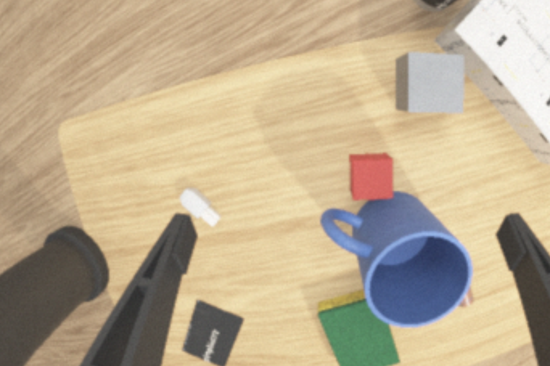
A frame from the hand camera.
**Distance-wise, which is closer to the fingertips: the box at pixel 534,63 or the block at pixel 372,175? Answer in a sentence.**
It's the block.

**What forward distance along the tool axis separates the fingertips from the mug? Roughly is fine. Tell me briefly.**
Close to 4 inches.

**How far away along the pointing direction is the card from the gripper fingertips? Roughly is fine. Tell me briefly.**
Approximately 3 inches.

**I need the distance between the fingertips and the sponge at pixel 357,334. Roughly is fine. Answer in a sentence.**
It's 10 inches.

